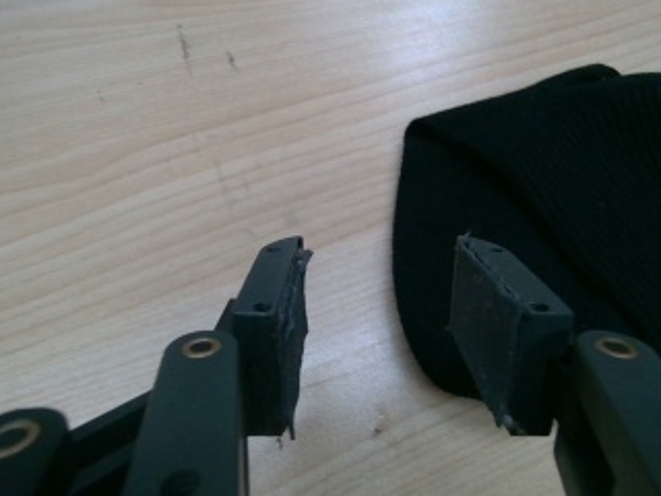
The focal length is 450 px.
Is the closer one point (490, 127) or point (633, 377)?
point (633, 377)

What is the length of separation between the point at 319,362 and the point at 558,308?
8.6cm

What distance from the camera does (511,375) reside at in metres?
0.076

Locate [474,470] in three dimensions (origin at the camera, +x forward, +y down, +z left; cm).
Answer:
(12.8, 6.4, -4.1)

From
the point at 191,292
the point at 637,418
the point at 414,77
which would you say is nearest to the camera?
the point at 637,418

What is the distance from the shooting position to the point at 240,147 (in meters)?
0.192

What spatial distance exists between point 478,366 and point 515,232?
0.305 ft

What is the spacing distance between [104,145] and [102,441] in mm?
162

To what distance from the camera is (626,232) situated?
0.551 ft

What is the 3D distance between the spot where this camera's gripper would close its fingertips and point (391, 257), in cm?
5.2

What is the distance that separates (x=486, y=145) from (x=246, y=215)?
102 millimetres

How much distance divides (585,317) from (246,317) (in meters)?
0.128

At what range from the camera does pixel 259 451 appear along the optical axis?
131 millimetres

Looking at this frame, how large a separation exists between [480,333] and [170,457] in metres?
0.063

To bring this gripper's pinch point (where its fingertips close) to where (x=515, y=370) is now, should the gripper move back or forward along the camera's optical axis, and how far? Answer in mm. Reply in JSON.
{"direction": "back", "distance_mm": 38}

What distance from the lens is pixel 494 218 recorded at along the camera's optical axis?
17.2 cm

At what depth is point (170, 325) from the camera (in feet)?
0.496

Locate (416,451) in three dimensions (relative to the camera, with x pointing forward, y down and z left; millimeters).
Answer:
(131, 60, -25)

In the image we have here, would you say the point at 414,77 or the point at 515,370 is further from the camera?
the point at 414,77

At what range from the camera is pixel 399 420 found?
13.6cm

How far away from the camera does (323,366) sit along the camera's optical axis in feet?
0.472

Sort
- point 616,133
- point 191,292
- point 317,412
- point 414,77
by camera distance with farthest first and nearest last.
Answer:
point 414,77 → point 616,133 → point 191,292 → point 317,412

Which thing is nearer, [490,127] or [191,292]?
[191,292]

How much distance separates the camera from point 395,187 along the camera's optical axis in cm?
18.1

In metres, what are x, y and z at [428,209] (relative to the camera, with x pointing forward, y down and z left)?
(0.172, -0.015, -0.038)

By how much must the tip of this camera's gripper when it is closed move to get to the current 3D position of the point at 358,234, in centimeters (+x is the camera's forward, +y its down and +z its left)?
(5.6, -1.3, 0.0)

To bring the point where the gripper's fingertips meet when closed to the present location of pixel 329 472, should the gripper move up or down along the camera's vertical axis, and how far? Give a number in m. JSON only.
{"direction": "down", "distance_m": 0.057}
